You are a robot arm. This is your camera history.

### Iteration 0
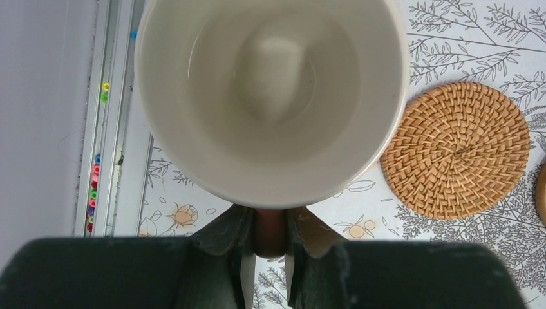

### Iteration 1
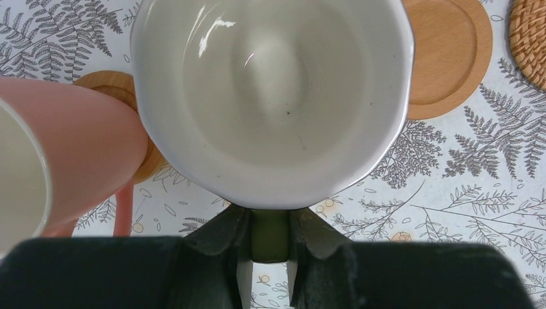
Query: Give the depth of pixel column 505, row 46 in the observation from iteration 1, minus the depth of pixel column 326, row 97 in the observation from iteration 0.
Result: 78 millimetres
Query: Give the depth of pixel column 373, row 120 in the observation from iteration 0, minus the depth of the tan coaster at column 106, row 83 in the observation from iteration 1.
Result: -119 millimetres
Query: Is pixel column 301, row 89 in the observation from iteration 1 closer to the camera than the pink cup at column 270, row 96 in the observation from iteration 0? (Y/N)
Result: Y
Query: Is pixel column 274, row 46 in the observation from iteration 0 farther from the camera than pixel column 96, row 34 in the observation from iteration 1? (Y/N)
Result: N
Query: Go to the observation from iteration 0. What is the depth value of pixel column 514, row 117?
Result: 188 millimetres
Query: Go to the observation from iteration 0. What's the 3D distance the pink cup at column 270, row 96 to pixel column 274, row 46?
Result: 22 millimetres
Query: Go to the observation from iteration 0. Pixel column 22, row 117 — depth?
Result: 196 millimetres
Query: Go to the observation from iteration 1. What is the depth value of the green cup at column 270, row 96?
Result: 109 millimetres
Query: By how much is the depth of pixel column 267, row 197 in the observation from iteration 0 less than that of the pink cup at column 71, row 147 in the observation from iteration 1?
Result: 36 millimetres
